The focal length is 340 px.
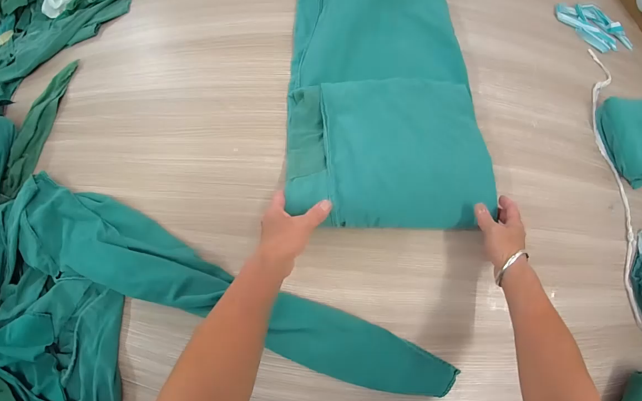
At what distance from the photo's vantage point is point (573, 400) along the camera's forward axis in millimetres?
193

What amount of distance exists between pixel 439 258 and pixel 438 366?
6.47 inches

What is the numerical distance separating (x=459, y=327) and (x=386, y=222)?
0.654 feet

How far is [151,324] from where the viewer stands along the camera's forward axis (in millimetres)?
479

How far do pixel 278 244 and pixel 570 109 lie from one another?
0.625 meters

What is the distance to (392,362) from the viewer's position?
44.0cm

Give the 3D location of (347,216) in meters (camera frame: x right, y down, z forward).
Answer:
(0.035, 0.021, 0.462)

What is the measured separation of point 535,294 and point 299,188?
0.331 m

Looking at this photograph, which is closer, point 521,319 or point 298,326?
point 521,319

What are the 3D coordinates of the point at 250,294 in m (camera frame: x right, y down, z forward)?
(-0.067, 0.087, 0.308)

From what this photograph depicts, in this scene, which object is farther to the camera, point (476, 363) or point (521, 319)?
point (476, 363)

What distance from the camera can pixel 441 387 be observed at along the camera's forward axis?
421 millimetres

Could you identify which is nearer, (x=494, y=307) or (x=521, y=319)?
(x=521, y=319)

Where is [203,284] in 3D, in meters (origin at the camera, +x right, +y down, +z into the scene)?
(-0.169, 0.117, 0.456)

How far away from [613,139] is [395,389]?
2.020 ft

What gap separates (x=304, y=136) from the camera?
52.7 centimetres

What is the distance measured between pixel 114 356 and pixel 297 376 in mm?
316

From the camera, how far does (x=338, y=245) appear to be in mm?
504

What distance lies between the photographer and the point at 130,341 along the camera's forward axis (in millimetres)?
467

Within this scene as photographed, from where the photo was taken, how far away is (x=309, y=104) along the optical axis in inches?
20.98

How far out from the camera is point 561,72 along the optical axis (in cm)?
56.7
